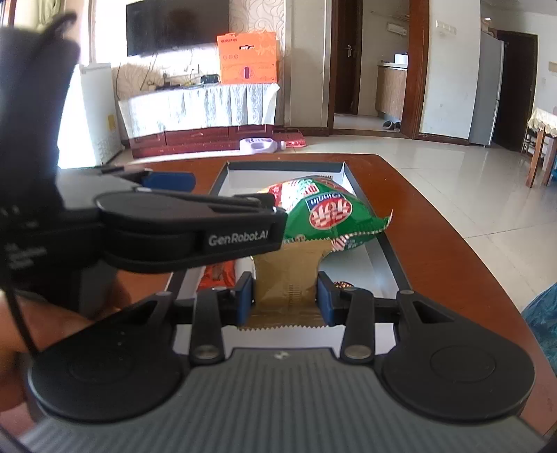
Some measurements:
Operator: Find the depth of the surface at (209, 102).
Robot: 5.6 feet
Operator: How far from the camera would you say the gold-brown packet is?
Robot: 0.4 feet
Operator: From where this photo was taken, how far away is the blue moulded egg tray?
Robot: Not in the image
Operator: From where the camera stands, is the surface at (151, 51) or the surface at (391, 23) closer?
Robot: The surface at (151, 51)
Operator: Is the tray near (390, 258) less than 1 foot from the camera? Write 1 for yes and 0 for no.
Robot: 1
